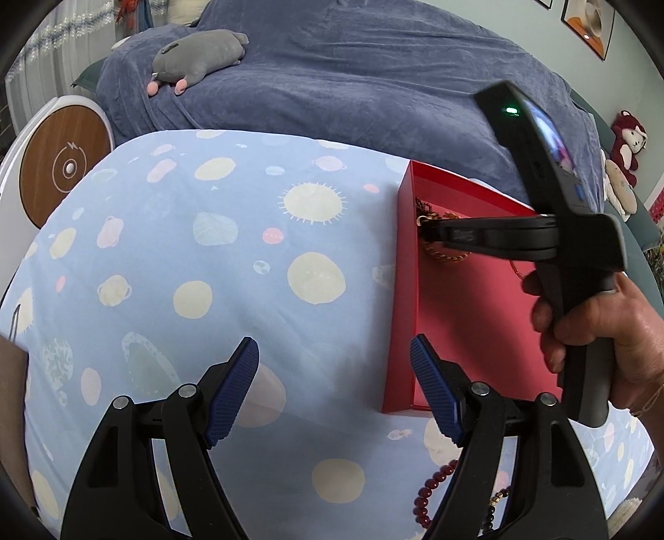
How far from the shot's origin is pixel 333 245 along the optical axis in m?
0.226

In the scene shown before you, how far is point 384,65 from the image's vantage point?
0.775 m

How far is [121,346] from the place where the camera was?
0.140m

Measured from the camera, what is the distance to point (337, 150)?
33.0cm

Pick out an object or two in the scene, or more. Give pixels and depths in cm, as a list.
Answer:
- patterned bench (208, 266): 19.4 cm

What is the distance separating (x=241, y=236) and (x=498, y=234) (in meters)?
0.198

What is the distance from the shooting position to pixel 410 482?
120mm

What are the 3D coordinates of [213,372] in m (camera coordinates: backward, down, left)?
(-0.085, 0.039, 0.046)

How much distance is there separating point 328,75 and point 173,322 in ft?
3.200

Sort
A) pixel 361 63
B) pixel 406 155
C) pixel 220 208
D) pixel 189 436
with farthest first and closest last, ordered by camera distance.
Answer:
pixel 361 63, pixel 406 155, pixel 220 208, pixel 189 436

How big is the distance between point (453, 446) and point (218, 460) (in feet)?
0.526

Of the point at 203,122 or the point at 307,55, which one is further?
the point at 307,55

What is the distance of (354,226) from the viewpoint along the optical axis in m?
0.244

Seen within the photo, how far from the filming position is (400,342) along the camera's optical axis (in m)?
0.157

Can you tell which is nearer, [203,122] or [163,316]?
[163,316]

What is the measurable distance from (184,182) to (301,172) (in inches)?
5.63

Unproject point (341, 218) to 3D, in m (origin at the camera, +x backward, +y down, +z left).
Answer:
(-0.248, -0.050, -0.009)

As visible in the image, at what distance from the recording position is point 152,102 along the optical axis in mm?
581
